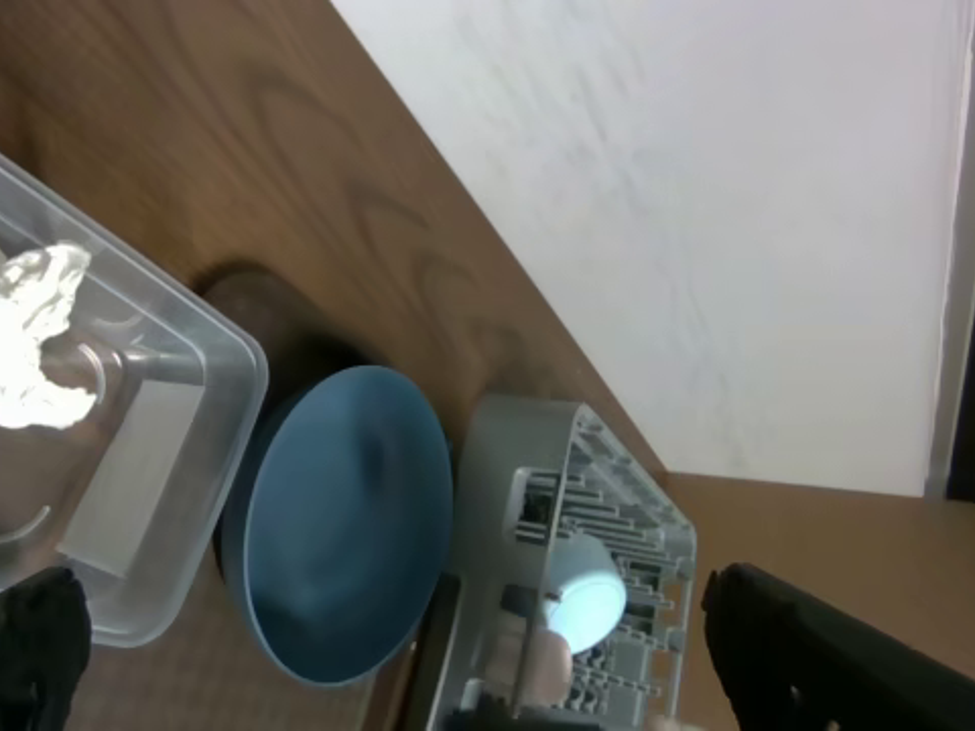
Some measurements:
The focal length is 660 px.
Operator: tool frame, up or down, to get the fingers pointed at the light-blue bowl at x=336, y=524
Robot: Down.
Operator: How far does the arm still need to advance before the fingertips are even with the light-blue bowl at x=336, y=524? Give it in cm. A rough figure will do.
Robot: 30cm.
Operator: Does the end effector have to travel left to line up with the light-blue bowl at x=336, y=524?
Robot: Yes.
